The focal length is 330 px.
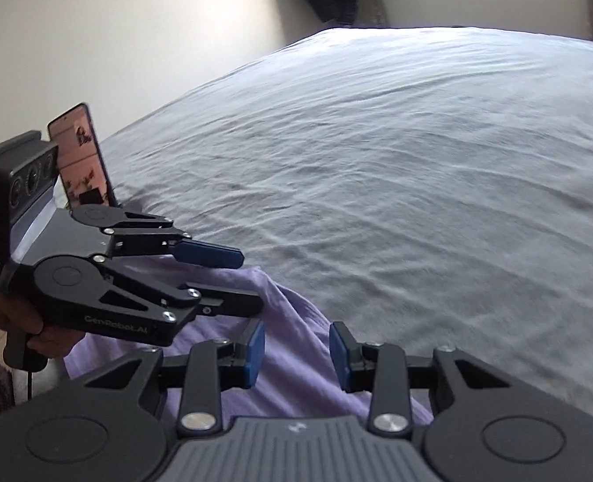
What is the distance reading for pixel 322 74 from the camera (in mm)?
773

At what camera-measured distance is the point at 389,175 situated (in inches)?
12.67

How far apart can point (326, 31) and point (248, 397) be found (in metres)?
1.855

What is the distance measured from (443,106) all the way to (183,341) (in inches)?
17.98

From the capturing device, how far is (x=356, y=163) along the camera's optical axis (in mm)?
356

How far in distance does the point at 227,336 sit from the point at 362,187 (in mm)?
192

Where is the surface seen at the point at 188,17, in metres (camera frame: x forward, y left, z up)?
(1.591, 0.656, 1.371)

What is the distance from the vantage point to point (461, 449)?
0.138 feet

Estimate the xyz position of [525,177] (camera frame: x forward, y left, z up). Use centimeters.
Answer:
(25.7, -22.1, 6.3)

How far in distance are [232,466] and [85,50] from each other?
74.82 inches

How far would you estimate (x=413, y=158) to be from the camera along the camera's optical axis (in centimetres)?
33.4

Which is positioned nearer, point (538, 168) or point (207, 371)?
point (207, 371)

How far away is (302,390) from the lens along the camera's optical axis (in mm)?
155

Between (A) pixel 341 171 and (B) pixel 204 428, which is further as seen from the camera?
(A) pixel 341 171

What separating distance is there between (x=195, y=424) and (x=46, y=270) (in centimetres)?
15.1

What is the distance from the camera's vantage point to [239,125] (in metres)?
0.605

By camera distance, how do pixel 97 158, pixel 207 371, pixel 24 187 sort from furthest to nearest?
pixel 97 158 > pixel 24 187 > pixel 207 371

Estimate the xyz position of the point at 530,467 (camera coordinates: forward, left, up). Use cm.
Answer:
(3.3, -3.8, -3.7)

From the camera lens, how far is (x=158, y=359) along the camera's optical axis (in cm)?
8.3

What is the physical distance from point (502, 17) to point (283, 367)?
2.523 metres

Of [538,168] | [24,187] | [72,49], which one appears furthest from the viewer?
[72,49]

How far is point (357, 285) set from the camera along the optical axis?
226 mm

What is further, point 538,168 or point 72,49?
point 72,49
